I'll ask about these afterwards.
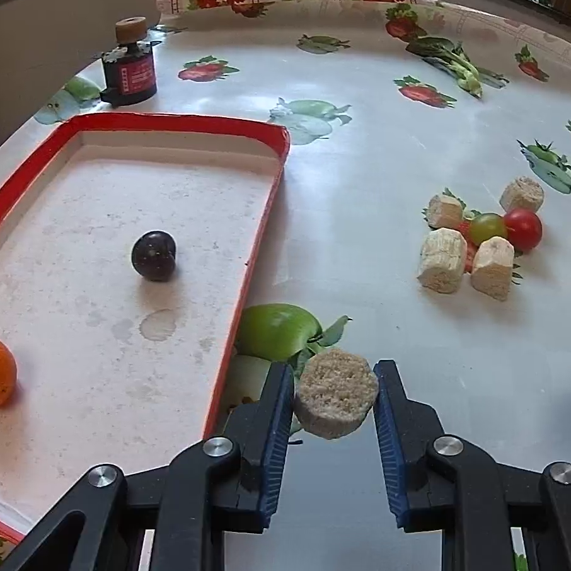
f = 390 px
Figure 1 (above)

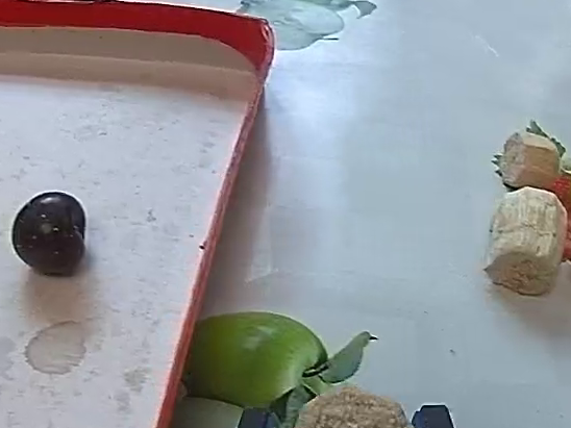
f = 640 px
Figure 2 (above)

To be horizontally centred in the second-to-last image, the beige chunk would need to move left.
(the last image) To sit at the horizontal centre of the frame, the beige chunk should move left.
